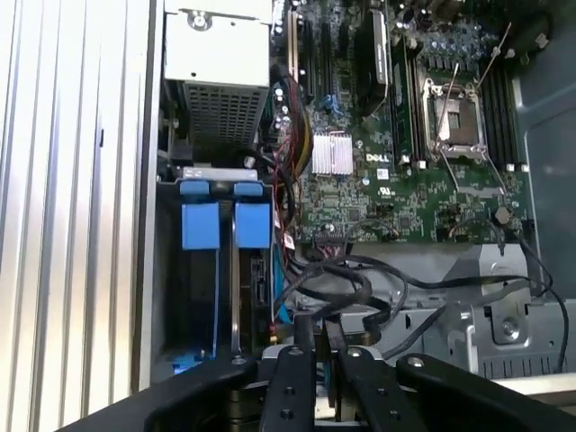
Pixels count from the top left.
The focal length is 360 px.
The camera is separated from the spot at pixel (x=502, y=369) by 292 mm.
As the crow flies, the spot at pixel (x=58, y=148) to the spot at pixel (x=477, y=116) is 458 mm.
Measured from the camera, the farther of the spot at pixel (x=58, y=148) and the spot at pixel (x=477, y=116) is the spot at pixel (x=477, y=116).
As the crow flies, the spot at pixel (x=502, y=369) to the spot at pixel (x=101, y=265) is 366 mm.
